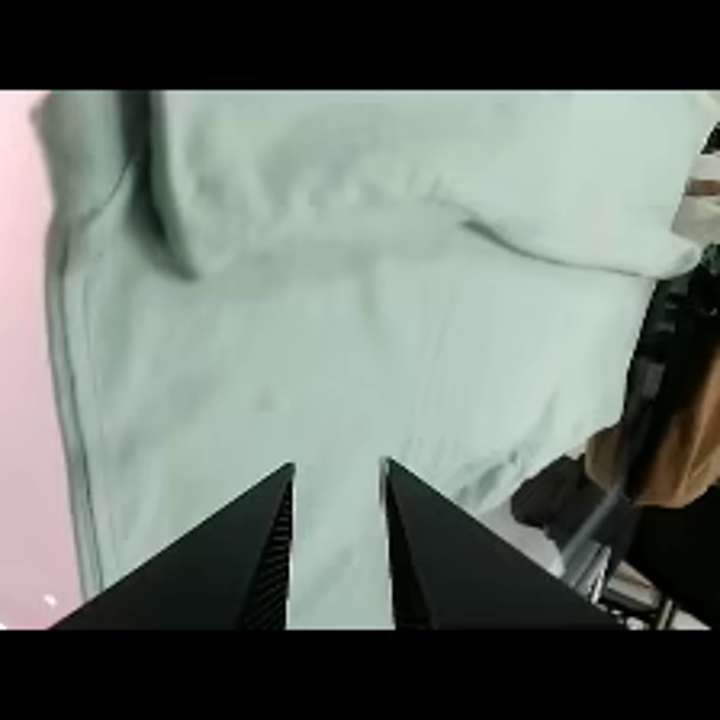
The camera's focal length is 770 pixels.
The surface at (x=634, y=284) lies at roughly 62.8 centimeters from the camera.
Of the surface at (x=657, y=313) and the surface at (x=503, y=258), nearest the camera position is the surface at (x=503, y=258).
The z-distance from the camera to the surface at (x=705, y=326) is 92.9 centimeters.
